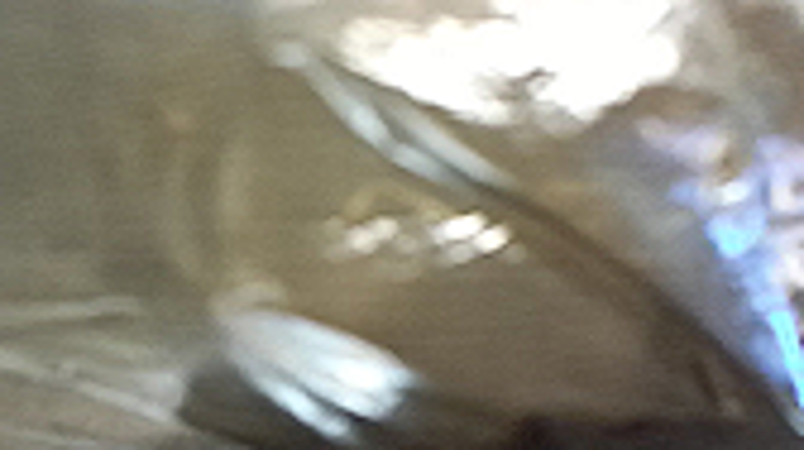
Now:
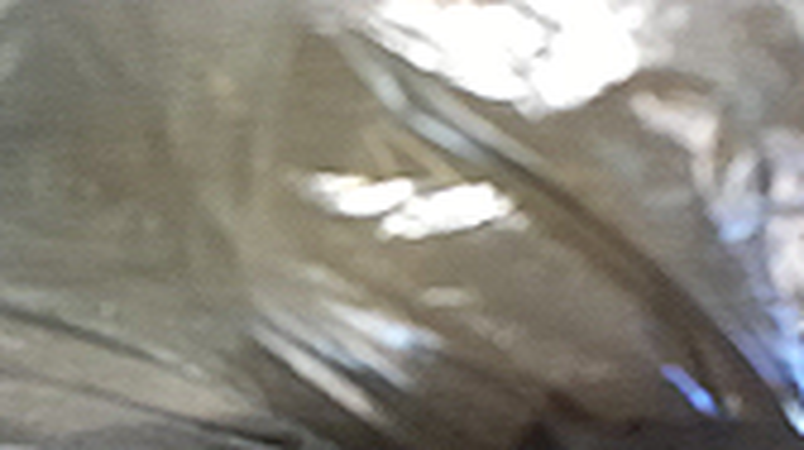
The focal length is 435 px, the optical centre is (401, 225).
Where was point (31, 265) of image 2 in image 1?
out of view
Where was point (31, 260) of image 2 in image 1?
out of view
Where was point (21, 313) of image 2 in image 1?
out of view
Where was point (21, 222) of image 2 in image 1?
out of view
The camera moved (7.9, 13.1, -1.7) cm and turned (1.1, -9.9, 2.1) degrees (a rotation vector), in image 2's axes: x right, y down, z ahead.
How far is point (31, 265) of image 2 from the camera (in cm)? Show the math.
Match in image 1: out of view, so can't triangulate
Depth by eye ≈ 20.7 cm
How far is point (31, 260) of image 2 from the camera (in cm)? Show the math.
Match in image 1: out of view, so can't triangulate
Depth by eye ≈ 20.7 cm
